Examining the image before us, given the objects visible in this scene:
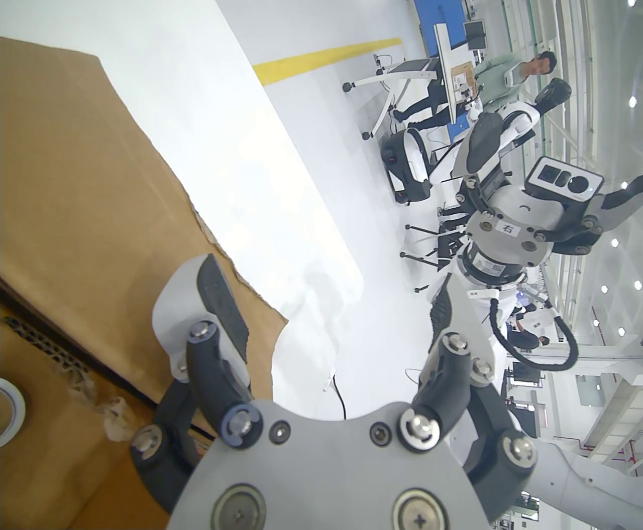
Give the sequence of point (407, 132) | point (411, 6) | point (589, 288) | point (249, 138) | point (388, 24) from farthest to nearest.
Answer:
1. point (589, 288)
2. point (411, 6)
3. point (388, 24)
4. point (407, 132)
5. point (249, 138)

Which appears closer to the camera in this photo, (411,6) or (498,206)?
(498,206)

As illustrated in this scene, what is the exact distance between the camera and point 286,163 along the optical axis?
1.246 ft

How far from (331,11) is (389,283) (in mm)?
2405

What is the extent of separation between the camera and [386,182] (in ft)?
7.97

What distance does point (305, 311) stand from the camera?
15.18 inches

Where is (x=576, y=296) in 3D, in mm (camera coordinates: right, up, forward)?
(6469, -831, 5814)

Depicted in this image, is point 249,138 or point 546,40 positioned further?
point 546,40

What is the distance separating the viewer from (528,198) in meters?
0.21

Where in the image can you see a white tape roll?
(8, 411)

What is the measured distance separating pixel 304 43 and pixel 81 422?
210.7cm

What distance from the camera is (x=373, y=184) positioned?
2.20 meters

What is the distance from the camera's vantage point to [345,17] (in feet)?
6.84

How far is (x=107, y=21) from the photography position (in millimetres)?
193

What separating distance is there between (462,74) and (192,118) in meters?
2.39

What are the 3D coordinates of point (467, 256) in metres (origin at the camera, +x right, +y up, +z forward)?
(0.159, 0.010, 0.272)

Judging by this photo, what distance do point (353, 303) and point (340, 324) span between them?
6.4 cm

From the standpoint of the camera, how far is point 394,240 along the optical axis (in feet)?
8.06
